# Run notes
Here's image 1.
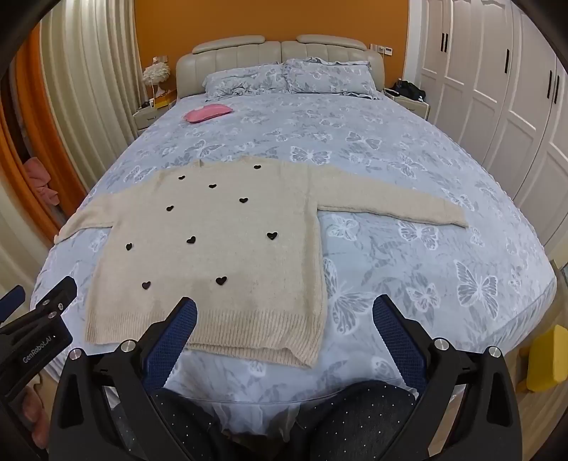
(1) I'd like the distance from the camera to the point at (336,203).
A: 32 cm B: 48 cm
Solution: B
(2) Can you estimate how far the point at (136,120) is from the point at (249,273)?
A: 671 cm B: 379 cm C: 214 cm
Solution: C
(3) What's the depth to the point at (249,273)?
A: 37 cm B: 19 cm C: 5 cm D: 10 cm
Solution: A
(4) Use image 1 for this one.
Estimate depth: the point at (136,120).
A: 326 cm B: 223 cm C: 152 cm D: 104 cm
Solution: C
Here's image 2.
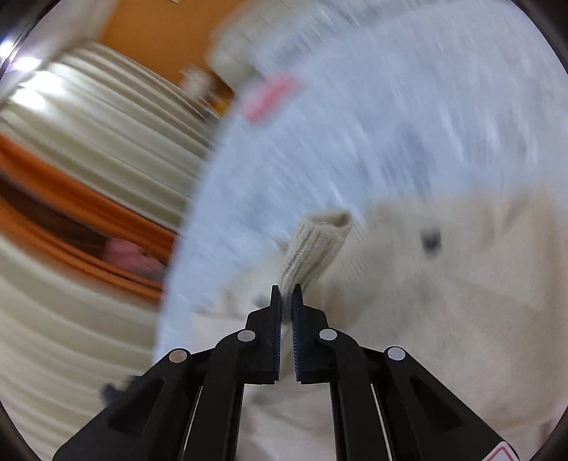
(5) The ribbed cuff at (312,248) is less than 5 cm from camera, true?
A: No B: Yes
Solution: A
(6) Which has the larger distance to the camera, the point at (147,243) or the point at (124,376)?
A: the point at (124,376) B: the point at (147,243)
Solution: B
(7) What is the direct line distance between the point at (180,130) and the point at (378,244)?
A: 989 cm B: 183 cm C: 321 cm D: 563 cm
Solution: B
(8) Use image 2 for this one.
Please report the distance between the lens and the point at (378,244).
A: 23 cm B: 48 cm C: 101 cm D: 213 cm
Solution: A
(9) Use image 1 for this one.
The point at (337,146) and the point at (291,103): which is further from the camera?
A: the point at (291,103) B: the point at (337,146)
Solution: A
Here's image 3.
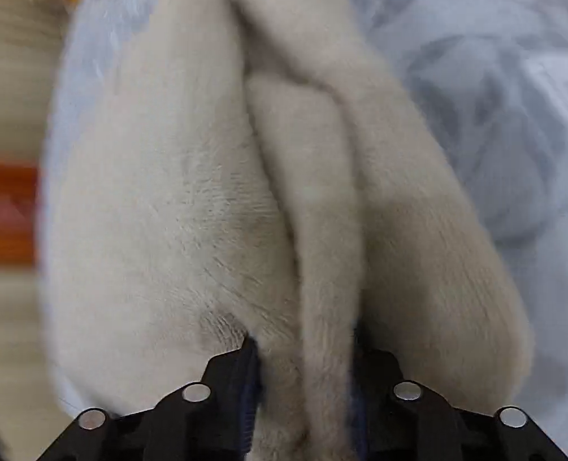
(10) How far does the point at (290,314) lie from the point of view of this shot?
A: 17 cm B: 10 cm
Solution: B
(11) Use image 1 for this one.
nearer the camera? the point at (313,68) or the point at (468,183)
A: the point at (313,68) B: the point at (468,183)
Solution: B
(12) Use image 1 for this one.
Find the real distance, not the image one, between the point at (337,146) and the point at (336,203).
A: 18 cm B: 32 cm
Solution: B
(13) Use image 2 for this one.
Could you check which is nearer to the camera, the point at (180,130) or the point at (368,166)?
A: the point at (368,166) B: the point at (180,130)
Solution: A
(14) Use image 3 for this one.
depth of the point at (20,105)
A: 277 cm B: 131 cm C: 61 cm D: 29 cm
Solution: B
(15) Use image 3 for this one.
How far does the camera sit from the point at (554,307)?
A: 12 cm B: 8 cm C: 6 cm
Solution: B
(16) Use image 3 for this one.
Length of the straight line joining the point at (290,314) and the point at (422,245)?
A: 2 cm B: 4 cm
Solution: B
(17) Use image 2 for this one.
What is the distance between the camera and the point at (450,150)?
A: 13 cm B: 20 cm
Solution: B
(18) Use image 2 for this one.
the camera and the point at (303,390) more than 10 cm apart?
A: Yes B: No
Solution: A
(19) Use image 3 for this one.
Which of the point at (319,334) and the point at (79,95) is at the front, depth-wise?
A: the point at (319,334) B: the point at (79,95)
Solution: A
